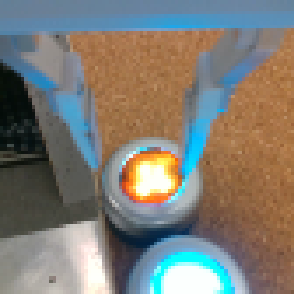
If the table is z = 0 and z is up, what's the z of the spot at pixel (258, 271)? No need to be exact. 0 inches
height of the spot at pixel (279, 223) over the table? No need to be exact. 0 inches
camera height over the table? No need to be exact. 10 inches
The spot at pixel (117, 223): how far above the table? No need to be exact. 1 inch
